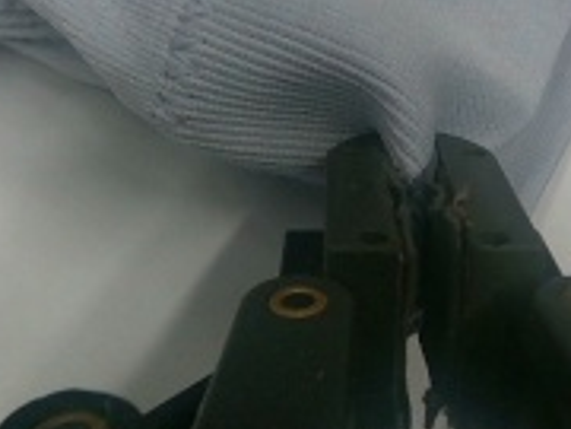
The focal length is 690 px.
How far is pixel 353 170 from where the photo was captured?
98 mm

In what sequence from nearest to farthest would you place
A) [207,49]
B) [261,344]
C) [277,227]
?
[261,344]
[207,49]
[277,227]

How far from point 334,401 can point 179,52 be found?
60mm

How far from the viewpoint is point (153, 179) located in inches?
5.38

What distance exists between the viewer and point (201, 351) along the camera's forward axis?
127 mm

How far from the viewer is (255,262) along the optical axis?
0.131 meters

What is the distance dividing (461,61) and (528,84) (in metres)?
0.020

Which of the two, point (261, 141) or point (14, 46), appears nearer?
point (261, 141)

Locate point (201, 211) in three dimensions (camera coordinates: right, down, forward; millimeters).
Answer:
(-16, -1, 134)

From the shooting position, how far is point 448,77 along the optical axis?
11.3 centimetres

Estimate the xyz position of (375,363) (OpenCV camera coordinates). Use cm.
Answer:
(1.1, 1.7, 8.2)

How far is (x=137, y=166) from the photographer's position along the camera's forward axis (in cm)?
13.8

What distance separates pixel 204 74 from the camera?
0.102m

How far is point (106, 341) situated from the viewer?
5.02 inches

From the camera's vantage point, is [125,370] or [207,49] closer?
[207,49]

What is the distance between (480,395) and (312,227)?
0.044m

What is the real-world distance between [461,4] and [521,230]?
0.199ft

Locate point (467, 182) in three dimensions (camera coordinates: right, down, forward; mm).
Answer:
(26, -4, 95)

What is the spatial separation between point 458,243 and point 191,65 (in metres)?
0.046

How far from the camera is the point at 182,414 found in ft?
0.233

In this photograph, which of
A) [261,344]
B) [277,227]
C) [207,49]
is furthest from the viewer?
[277,227]

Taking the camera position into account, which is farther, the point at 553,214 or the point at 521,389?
the point at 553,214

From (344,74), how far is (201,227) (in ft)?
0.155
